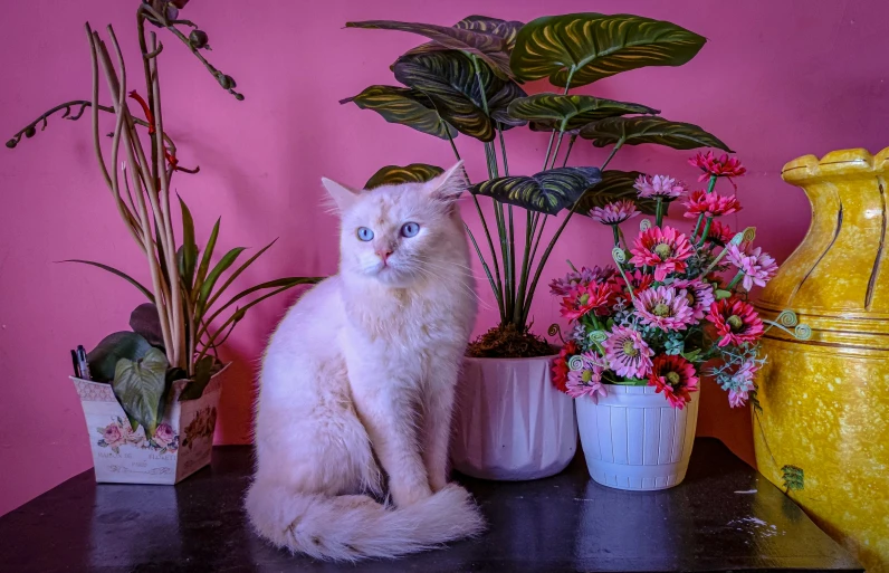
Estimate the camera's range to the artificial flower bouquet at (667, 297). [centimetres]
65.4 cm
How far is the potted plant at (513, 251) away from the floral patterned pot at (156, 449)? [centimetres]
46.5 cm
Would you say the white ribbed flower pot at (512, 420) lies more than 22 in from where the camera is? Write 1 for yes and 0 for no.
1
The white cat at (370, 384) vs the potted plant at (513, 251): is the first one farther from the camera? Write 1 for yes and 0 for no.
0
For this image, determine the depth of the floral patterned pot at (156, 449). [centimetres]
75.8 cm
